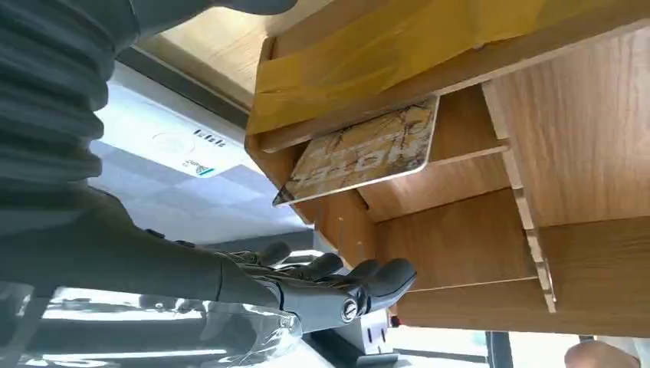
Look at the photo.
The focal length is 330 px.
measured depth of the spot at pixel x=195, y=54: 19.7 centimetres
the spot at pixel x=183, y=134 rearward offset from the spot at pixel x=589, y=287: 3.9 centimetres
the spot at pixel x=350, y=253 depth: 20.1 centimetres
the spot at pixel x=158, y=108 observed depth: 19.5 centimetres
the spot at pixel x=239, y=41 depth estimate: 18.9 centimetres
